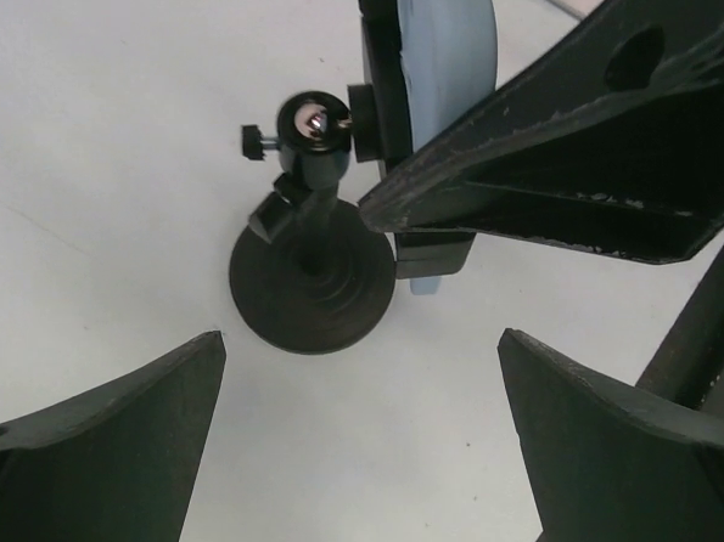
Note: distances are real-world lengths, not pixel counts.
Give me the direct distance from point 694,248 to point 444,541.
Estimated: 25.0 centimetres.
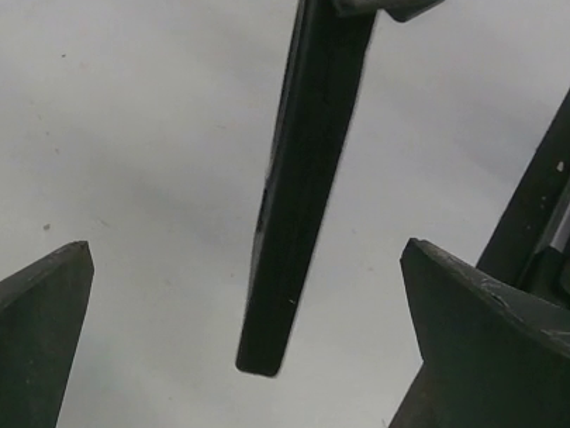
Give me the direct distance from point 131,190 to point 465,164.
Estimated: 26.2 centimetres.
